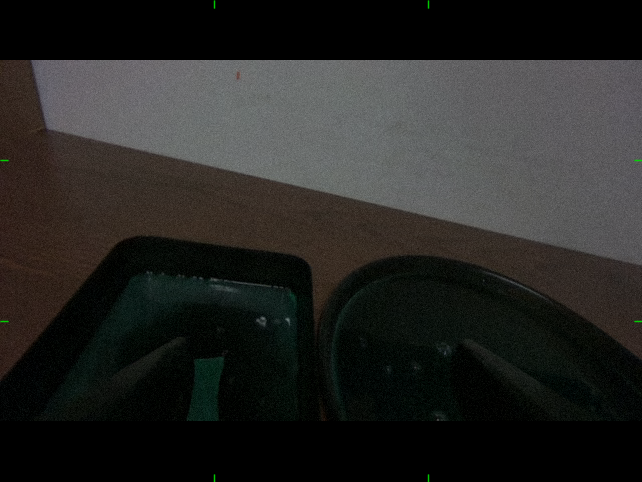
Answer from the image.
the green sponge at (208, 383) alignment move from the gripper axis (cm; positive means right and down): [-8.6, 13.4]
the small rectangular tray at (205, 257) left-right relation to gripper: left
